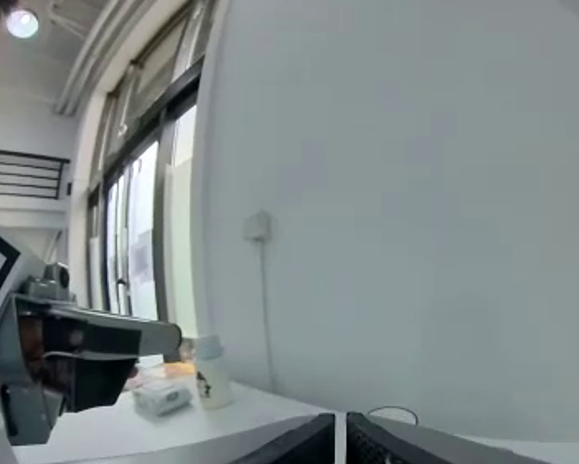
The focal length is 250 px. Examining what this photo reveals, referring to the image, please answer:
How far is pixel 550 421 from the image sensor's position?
9.55 inches

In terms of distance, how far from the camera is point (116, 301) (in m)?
2.554

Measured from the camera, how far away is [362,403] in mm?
522

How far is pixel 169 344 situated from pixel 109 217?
3.488 metres

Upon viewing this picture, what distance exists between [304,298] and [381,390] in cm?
32.9

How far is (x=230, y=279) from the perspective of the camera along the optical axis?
0.882 metres

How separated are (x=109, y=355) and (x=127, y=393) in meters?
0.749

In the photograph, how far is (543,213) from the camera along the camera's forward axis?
362mm

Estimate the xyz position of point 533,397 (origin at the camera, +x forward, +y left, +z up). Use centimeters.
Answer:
(28.6, -50.8, -32.0)

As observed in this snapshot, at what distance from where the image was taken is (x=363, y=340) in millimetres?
555

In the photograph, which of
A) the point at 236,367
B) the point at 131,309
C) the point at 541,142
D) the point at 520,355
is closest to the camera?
the point at 520,355

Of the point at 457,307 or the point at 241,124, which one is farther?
the point at 241,124

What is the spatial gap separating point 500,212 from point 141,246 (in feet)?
8.335

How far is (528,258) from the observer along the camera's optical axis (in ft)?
1.202

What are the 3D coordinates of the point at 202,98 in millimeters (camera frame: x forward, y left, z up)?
(1168, 421, 640)

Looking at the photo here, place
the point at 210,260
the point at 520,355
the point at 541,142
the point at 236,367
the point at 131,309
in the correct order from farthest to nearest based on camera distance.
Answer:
the point at 131,309 > the point at 210,260 > the point at 236,367 > the point at 541,142 > the point at 520,355

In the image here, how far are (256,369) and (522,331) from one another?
0.782 metres

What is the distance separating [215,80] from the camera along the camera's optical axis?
1.167m

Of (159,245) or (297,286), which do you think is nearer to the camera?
(297,286)

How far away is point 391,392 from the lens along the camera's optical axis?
1.584ft

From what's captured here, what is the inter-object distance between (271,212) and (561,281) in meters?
0.784

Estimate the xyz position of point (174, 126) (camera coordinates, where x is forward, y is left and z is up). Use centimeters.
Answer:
(216.0, 101.4, 94.4)

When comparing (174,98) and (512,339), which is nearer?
(512,339)
